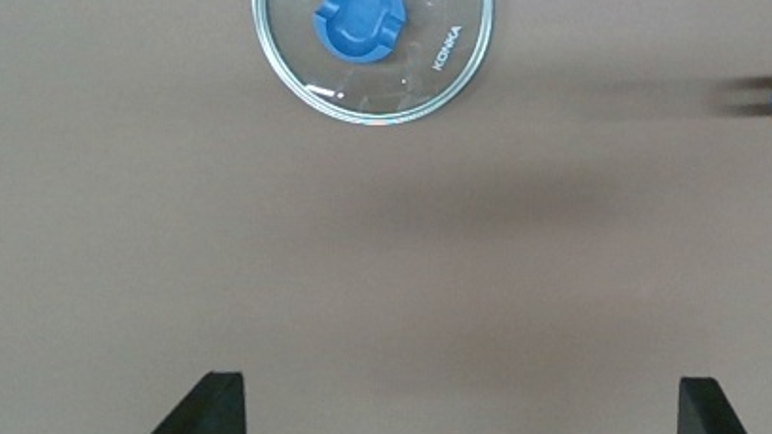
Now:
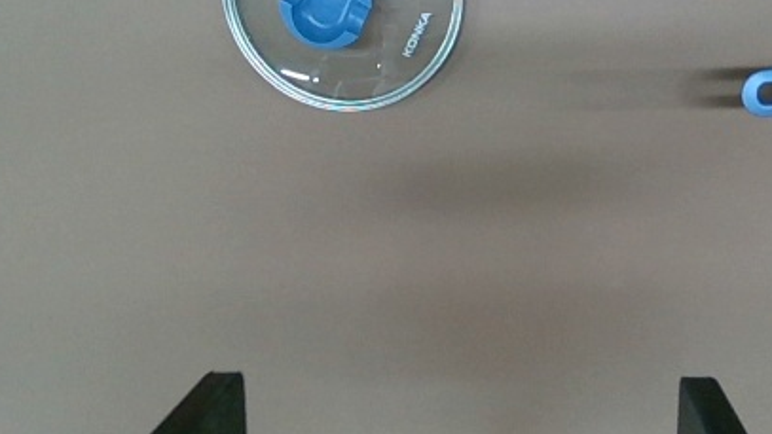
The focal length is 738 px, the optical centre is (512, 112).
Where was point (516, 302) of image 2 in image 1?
[545, 314]
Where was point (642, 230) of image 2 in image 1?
[669, 239]
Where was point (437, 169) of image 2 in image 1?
[465, 182]
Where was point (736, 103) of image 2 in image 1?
[766, 110]
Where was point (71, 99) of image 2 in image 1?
[101, 117]
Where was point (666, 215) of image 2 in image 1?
[693, 224]
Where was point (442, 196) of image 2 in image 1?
[471, 208]
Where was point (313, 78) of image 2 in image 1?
[338, 94]
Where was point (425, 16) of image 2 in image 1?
[455, 29]
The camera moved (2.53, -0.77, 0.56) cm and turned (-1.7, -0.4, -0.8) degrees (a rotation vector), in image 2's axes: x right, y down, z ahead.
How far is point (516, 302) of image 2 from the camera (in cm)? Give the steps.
Match in image 1: (545, 314)
Lens distortion: small
With the camera's turn undone = (545, 314) rotated by (1.7, 0.4, 0.8) degrees = (547, 291)
Shift in x = 547 - 516 = 31 px
Pixels from centre = 547 - 512 = 35 px
Depth = (focal length * move right - pixels from centre * move ahead) / shift = (738 * 2.53 - 35 * 0.56) / 31 = (1867.14 - 19.6) / 31 = 1847.54 / 31 = 59.6 cm
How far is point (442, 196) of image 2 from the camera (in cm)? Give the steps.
Match in image 1: (471, 208)
Lens distortion: small
With the camera's turn undone = (471, 208) rotated by (1.7, 0.4, 0.8) degrees = (475, 185)
Shift in x = 475 - 442 = 33 px
Pixels from centre = 475 - 512 = -37 px
Depth = (focal length * move right - pixels from centre * move ahead) / shift = (738 * 2.53 - (-37) * 0.56) / 33 = (1867.14 - (-20.72)) / 33 = 1887.86 / 33 = 57.2 cm
